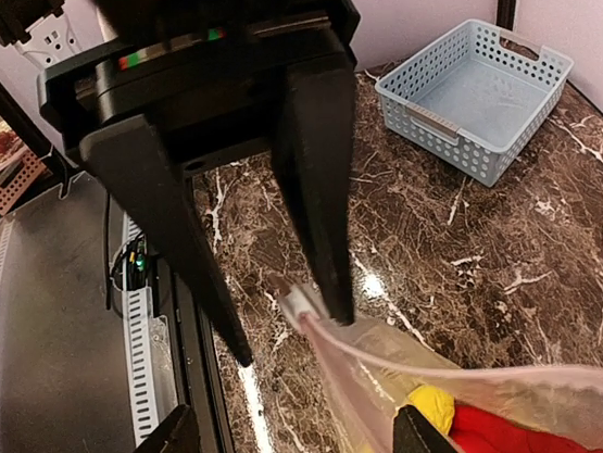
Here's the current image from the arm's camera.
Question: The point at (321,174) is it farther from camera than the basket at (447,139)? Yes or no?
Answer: No.

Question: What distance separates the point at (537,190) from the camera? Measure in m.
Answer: Approximately 0.438 m.

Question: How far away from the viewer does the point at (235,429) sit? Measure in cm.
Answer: Approximately 35.8 cm.

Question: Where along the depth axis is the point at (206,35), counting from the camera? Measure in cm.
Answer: Approximately 8.9 cm.

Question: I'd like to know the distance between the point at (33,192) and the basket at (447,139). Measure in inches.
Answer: Approximately 32.8 in.

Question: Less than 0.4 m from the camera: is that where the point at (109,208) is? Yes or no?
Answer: No.

